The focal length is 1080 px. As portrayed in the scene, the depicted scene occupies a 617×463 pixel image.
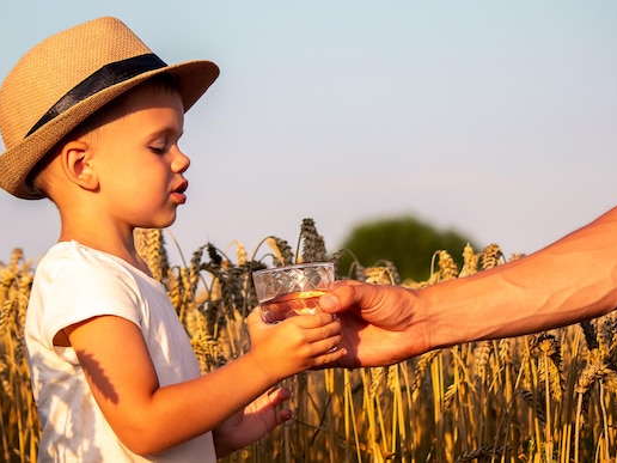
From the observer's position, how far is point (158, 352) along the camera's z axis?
7.18 ft

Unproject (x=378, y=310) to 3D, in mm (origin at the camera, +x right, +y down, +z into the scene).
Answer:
(147, 166, 2277)

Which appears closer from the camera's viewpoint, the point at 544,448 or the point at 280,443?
the point at 544,448

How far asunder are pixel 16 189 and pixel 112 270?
0.47 metres

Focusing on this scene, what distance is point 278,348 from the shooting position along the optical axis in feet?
6.48

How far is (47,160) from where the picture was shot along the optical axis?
237 centimetres

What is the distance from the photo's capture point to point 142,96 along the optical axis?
2346 millimetres

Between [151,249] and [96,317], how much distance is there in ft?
5.89

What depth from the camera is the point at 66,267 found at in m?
2.17

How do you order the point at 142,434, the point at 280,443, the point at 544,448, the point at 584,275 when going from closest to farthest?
the point at 142,434, the point at 584,275, the point at 544,448, the point at 280,443

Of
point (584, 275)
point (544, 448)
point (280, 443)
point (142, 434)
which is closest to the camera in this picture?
point (142, 434)

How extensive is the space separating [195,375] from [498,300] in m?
0.68

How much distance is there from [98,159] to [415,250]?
79.3 feet

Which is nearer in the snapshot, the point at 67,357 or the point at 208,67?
the point at 67,357

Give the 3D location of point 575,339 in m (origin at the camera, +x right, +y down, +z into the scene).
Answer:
(0.81, 0.33, 3.29)

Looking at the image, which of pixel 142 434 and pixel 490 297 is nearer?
pixel 142 434

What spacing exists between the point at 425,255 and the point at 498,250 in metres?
22.8

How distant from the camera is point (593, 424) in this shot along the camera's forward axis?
150 inches

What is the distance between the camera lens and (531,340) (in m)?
2.95

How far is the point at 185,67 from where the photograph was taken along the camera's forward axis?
2.49 m

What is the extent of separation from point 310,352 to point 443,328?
51 cm

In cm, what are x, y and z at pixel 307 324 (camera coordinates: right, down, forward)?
(0, 17, 196)

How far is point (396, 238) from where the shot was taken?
1041 inches
